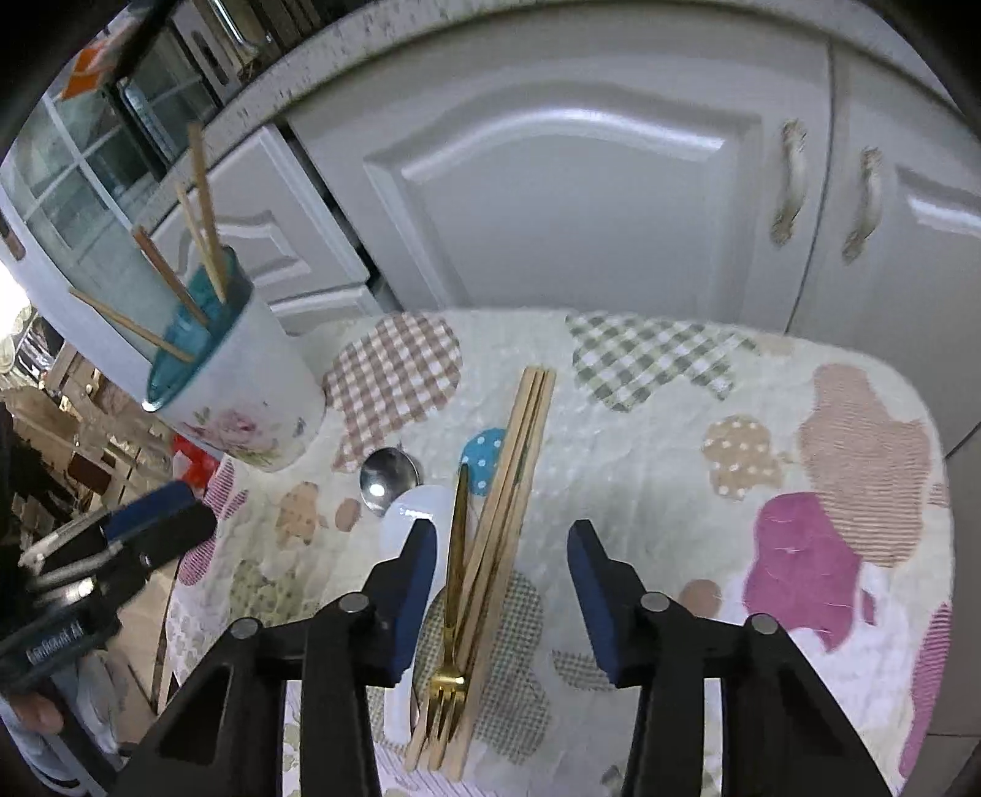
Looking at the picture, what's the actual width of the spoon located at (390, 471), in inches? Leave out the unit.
1.4

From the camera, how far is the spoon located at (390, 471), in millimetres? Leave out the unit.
208

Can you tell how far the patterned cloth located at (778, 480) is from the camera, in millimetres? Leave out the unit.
158

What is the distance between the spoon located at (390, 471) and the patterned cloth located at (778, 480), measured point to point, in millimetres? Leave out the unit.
215

